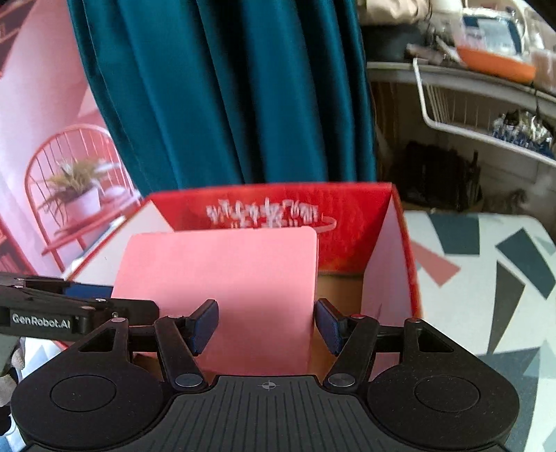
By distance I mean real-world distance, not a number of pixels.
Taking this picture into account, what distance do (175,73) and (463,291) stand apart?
19.79 inches

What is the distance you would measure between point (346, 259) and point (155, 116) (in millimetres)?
390

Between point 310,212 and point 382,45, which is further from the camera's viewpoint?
point 382,45

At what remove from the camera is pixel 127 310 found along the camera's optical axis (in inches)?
5.95

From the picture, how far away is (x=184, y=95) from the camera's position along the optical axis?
1.146ft

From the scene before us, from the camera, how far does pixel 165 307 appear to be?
162mm

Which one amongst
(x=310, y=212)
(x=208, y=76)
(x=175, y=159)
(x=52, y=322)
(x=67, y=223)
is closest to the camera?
(x=52, y=322)

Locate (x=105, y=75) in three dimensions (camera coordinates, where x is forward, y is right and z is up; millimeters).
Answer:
(318, -282, 294)

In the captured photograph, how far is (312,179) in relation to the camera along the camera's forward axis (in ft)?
1.43

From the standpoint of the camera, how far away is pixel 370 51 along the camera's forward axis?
1.261 feet

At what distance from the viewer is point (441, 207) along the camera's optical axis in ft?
1.91

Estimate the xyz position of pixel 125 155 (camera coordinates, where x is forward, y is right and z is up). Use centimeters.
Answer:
(44.5, -28.3, 17.4)

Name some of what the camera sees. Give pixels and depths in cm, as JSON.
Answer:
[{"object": "pink poster", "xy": [52, 174], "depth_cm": 63.6}, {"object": "table", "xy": [487, 278], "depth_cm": 24.5}, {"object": "flat pink plastic case", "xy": [226, 271], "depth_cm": 16.4}, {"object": "open red carton", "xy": [354, 223], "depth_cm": 25.3}]

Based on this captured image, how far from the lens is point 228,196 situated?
0.927 ft

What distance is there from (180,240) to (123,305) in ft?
0.21

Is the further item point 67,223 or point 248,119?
point 67,223

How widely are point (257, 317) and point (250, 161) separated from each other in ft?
1.23

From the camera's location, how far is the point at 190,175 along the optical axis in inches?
18.57
